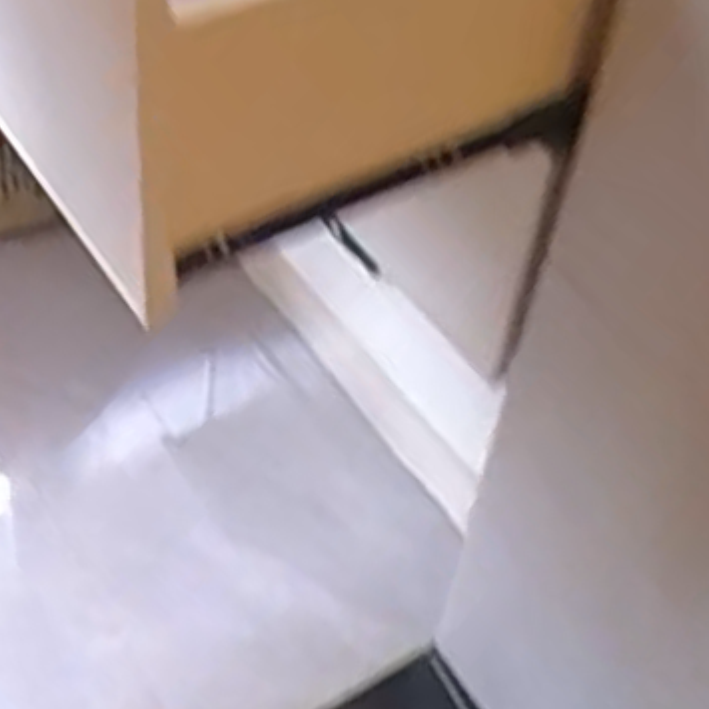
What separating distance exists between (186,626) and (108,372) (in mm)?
370

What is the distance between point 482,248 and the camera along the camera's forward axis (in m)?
1.010

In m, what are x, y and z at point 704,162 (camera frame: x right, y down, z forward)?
(0.211, -0.116, 0.744)

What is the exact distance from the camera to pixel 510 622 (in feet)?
3.955

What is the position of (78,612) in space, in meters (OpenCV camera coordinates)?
(-0.291, 0.270, 1.355)

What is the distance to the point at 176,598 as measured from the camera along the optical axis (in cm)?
137.2

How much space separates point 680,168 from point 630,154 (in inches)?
1.73

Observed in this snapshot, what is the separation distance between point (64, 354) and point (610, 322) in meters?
0.865

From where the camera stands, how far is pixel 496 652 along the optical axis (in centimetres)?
123.9

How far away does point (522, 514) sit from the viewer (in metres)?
1.139

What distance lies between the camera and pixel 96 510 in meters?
1.446

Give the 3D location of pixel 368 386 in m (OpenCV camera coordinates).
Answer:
(0.017, 0.037, 1.506)

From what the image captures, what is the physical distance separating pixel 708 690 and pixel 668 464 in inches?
8.12

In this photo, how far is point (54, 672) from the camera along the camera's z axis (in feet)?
4.287

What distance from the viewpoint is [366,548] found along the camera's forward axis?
1.454 m

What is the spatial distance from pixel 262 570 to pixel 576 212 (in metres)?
0.670

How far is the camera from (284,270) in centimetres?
163.0

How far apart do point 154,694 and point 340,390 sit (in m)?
0.456
